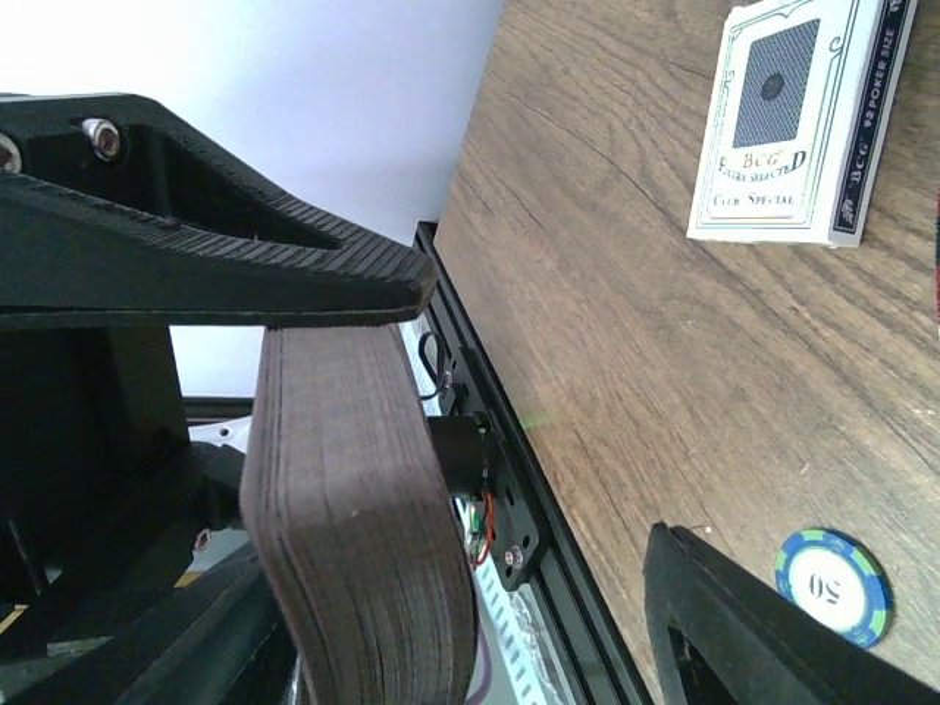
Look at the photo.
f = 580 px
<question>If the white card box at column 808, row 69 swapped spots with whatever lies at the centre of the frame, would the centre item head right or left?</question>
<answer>right</answer>
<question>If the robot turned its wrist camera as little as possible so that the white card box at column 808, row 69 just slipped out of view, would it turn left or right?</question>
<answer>left</answer>
